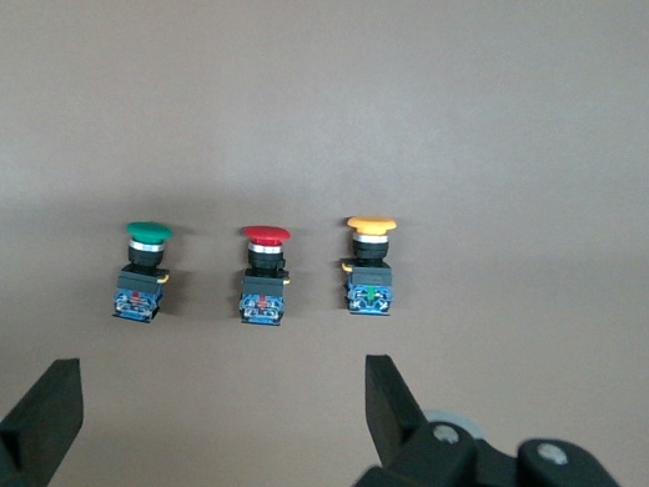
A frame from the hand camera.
approach-axis distance from the fingertips to the green button at 150,234 = 23 centimeters
fingers to the red-capped button at 261,236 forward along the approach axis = 23 centimeters
required lateral move for the green button at 150,234 = Left
the red-capped button at 261,236 offset left or right of the jaws = Right by 2 centimeters
